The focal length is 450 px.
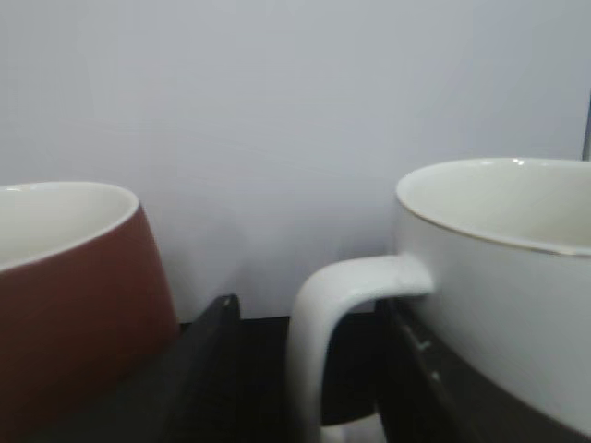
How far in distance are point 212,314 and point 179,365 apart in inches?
0.88

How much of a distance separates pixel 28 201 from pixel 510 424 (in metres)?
0.150

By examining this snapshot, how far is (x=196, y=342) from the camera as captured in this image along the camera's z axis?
9.1 centimetres

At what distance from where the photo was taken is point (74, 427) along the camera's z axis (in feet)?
0.211

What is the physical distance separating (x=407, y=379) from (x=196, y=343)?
0.136 ft

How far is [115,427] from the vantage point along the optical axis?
0.064 metres

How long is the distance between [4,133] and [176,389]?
18.8 centimetres

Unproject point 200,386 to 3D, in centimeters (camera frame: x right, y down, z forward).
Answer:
(-1.7, 3.2, 8.1)

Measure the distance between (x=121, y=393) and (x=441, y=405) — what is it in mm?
51

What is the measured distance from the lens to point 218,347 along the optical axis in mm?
94

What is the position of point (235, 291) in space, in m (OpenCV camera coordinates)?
(-0.032, 0.046, 0.244)

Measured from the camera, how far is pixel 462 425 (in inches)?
2.51

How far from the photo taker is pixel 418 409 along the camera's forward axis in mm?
79

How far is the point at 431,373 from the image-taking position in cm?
7.9

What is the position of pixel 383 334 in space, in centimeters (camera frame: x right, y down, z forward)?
(2.0, 2.9, 10.3)

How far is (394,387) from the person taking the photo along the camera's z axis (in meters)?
0.096

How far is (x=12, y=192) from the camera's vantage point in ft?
0.491

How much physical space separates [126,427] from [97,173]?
178 mm
